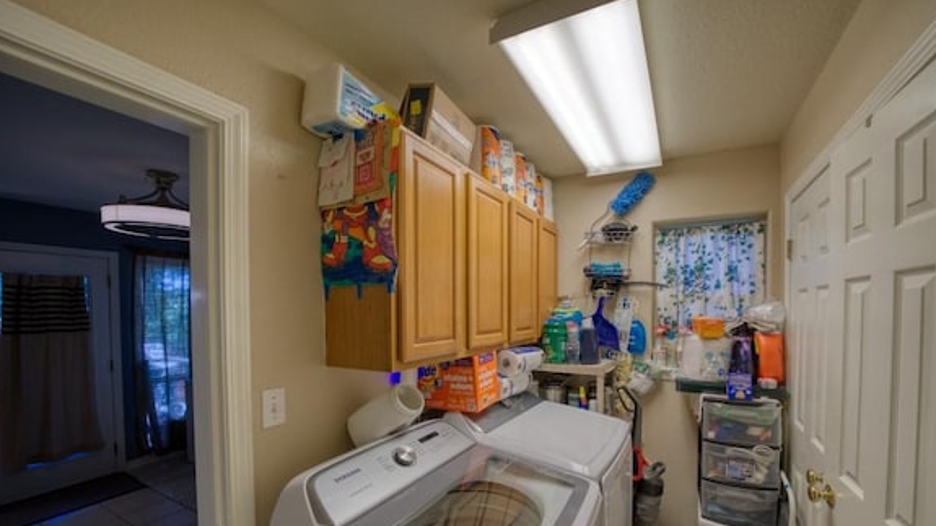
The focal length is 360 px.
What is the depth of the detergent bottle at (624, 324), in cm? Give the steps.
Edges: (628, 295), (620, 351)
Real span ≈ 37.9 cm
Span in pixels = √((628 − 620)² + (351 − 295)²) = 57 px
Distance from the camera = focal length × real span ÷ span in pixels = 360 × 37.9 ÷ 57 = 239.4 cm
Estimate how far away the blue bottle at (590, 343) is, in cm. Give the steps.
Edges: (588, 316), (589, 364)
Real span ≈ 29.3 cm
Span in pixels = √((589 − 588)² + (364 − 316)²) = 48 px
Distance from the camera = focal length × real span ÷ span in pixels = 360 × 29.3 ÷ 48 = 219.8 cm
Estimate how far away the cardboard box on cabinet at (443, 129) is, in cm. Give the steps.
Edges: (404, 94), (476, 142)
Real span ≈ 33.7 cm
Span in pixels = √((476 − 404)² + (142 − 94)²) = 87 px
Distance from the camera = focal length × real span ÷ span in pixels = 360 × 33.7 ÷ 87 = 139.4 cm
